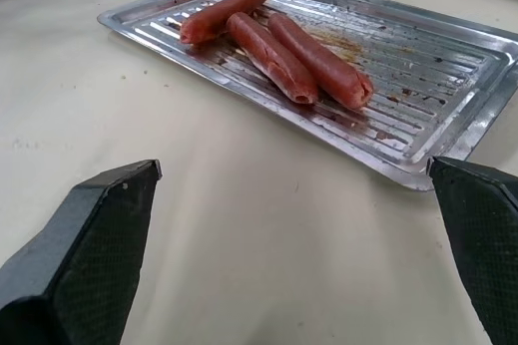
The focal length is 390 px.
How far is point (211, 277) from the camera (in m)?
0.121
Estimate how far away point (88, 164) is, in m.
0.160
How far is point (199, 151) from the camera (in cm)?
17.1
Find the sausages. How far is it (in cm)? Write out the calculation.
Pixel: (283, 52)
Opposite edges: (261, 71), (285, 47)
Apparent span = sqrt((285 - 261)^2 + (71 - 47)^2) = 34 px
Actual span ≈ 1.7 cm
Depth = focal length * actual span / apparent span = 390 * 1.7 / 34 = 19.5 cm
